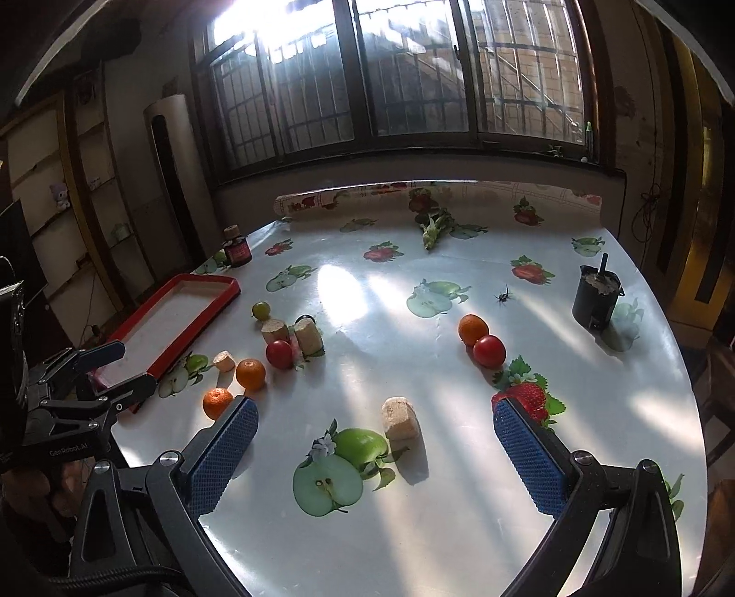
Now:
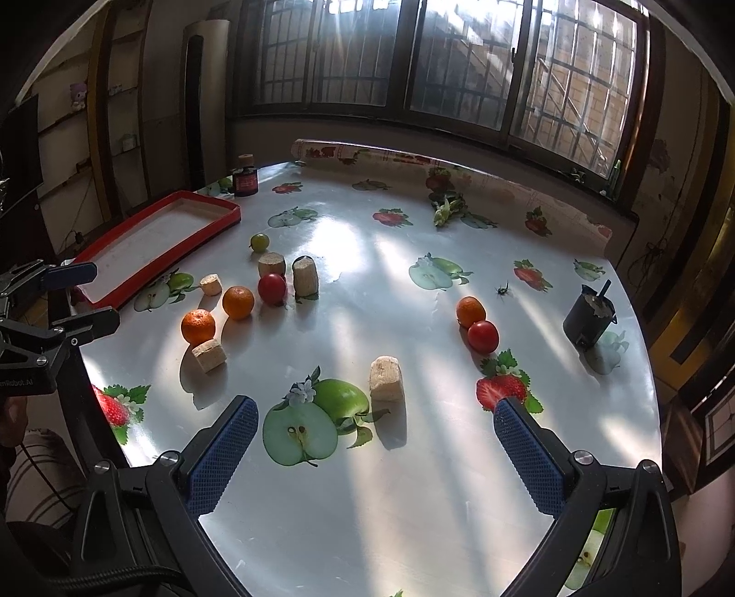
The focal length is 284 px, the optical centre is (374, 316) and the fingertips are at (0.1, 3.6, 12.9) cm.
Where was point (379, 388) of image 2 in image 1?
[391, 430]
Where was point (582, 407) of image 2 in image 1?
[607, 392]
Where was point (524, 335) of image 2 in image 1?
[534, 336]
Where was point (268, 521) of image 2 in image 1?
[308, 568]
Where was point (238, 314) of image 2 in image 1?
[253, 385]
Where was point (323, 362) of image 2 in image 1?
[338, 414]
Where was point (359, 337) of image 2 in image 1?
[369, 382]
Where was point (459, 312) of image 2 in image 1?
[461, 333]
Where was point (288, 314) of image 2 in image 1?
[299, 375]
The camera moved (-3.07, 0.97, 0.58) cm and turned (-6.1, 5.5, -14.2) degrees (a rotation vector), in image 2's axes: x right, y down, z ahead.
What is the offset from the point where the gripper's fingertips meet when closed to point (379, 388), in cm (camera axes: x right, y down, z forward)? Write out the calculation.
Same point in image 1: (391, 430)
Lens distortion: small
Without the rotation = (391, 430) rotated by (6.1, -5.5, 14.2) degrees = (340, 394)
Disparity in x = 340 - 379 = -39 px
Pixels from centre = 340 - 374 = -34 px
Depth = (focal length * move right - pixels from centre * move ahead) / disparity = (284 * (-3.07) - (-34) * 0.58) / (-39) = (-871.88 - (-19.72)) / (-39) = -852.16 / (-39) = 21.9 cm
Right of the camera ~ 0.3 cm
Down from the camera ~ 5.7 cm
Offset = (right, down, depth) - fingertips = (0.3, 5.7, 21.9) - (0.1, 3.6, 12.9) = (0.2, 2.1, 9.0) cm
Between the fingers? no
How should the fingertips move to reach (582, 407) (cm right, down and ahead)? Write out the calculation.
Same point in image 1: (607, 392)
Lens distortion: large, but it has little effect on this depth
Without the rotation = (607, 392) rotated by (6.1, -5.5, 14.2) degrees = (540, 403)
Disparity in x = 540 - 582 = -42 px
Pixels from centre = 540 - 374 = 166 px
Depth = (focal length * move right - pixels from centre * move ahead) / disparity = (284 * (-3.07) - 166 * 0.58) / (-42) = (-871.88 - 96.28) / (-42) = -968.16 / (-42) = 23.1 cm
Right of the camera ~ 22.1 cm
Down from the camera ~ 9.7 cm
Offset = (right, down, depth) - fingertips = (22.1, 9.7, 23.1) - (0.1, 3.6, 12.9) = (22.0, 6.1, 10.2) cm
Between the fingers? no
